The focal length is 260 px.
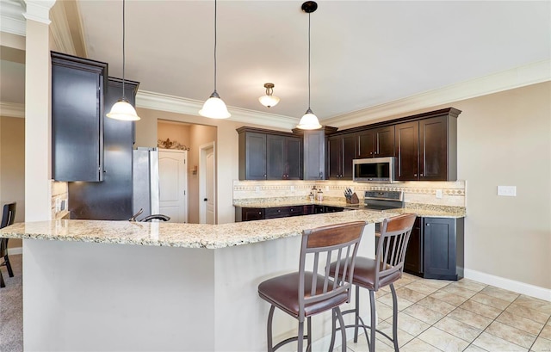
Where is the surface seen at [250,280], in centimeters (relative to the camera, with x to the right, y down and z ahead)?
(-16, 67, 168)

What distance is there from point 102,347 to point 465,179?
173 inches

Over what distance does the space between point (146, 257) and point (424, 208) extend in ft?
13.1

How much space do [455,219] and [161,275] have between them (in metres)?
3.67

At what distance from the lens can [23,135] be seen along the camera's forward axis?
15.7ft

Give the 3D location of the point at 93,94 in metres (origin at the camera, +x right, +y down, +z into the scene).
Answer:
(-1.63, -0.73, 2.35)

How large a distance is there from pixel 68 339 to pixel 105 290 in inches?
16.2

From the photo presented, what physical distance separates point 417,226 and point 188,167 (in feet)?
16.7

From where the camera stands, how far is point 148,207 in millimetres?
3348

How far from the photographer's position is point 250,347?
1.69 metres

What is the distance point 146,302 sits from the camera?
1.61 metres

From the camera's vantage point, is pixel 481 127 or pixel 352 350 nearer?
pixel 352 350

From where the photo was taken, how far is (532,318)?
262 cm

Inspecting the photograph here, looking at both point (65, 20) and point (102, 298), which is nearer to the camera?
point (102, 298)

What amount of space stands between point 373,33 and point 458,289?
320 cm

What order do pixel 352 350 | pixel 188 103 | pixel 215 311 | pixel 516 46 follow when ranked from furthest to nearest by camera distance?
pixel 188 103 → pixel 516 46 → pixel 352 350 → pixel 215 311

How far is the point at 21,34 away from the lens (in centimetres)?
207

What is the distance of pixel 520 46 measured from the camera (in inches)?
105

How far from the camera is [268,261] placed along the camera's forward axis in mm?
1769

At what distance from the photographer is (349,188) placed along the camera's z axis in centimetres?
536

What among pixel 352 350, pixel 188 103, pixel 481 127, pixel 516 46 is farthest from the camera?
pixel 188 103

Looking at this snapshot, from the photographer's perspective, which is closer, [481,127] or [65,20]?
[65,20]

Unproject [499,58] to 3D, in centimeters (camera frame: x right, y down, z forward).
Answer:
(250, -131, 292)
